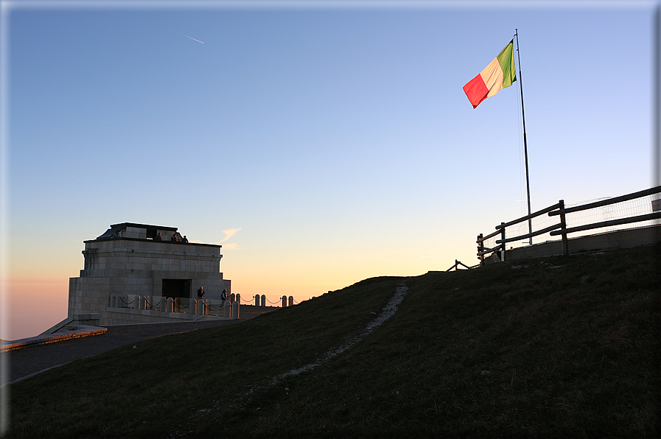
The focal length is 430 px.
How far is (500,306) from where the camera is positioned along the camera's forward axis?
1108 cm

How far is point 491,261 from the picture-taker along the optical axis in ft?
72.4

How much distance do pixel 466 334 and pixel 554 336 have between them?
2.24m

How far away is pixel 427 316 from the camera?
12.0 metres

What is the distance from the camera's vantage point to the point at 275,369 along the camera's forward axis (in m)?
10.4

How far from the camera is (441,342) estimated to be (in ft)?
31.0

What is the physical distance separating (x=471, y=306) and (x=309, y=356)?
462 cm

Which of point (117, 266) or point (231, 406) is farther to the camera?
point (117, 266)

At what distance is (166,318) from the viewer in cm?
2902

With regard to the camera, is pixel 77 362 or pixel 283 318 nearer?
pixel 77 362

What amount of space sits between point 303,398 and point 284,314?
40.7ft

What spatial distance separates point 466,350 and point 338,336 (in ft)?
17.2

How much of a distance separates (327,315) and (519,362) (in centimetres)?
1060

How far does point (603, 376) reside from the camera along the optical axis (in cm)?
585

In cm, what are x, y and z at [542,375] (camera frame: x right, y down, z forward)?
(313, 230, 638)

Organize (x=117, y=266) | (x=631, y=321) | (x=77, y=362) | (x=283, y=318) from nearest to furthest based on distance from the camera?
(x=631, y=321) → (x=77, y=362) → (x=283, y=318) → (x=117, y=266)

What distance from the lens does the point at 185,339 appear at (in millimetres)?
16594

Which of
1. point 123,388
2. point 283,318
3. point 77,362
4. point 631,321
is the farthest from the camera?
point 283,318

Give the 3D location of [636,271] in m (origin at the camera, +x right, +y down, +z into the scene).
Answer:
(6.61, 1.12, 9.34)

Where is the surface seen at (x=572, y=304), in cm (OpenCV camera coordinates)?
(497, 175, 889)

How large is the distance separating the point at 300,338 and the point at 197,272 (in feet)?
81.7

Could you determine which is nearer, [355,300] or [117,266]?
[355,300]

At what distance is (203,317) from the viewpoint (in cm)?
2753
